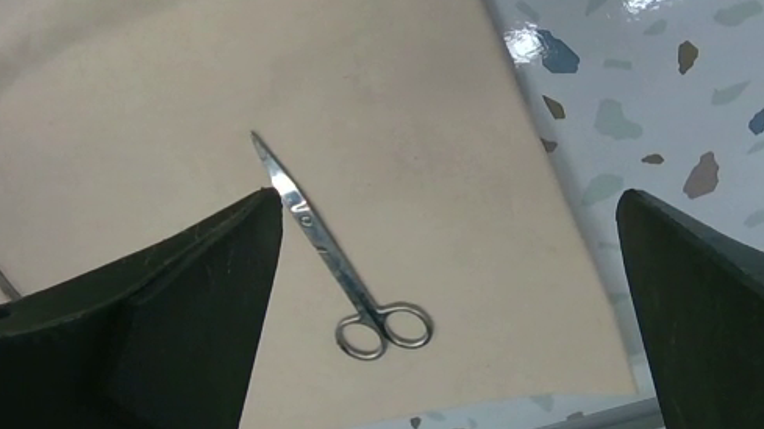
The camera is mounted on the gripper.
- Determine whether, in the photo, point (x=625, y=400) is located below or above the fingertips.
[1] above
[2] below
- [2]
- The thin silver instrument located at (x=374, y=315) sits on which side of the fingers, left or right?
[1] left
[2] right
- [1]
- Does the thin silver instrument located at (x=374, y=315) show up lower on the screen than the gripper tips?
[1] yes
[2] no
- [1]
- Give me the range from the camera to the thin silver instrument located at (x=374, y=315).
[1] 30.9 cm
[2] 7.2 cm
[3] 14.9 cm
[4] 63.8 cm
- [1]
